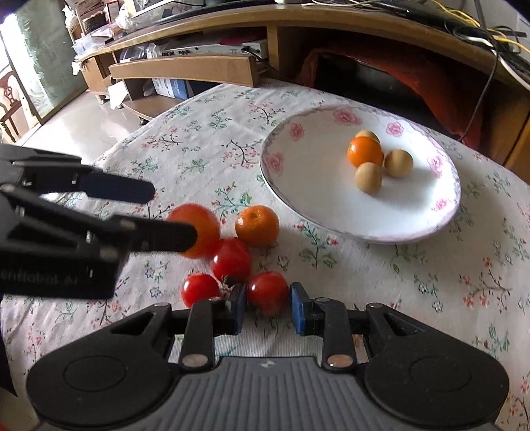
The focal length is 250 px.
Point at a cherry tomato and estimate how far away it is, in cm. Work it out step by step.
Position in the image: (232, 259)
Edges: (214, 255), (250, 268)
Apparent size = sqrt((250 - 214)**2 + (268 - 255)**2) = 38 px
Actual size ~ 2.7 cm
Distance = focal length * actual size / apparent size = 250 * 2.7 / 38 = 17.8 cm
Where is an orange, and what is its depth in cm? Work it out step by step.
Position in the image: (258, 223)
Edges: (235, 228), (279, 224)
Apparent size = sqrt((279 - 235)**2 + (228 - 224)**2) = 44 px
Actual size ~ 3.3 cm
Distance = focal length * actual size / apparent size = 250 * 3.3 / 44 = 18.8 cm
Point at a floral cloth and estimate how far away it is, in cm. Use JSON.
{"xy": [462, 280], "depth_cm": 15.2}
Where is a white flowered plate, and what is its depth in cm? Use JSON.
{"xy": [306, 168], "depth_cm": 23.1}
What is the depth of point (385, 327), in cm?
7.0
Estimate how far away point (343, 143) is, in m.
0.25
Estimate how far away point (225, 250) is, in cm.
16.9
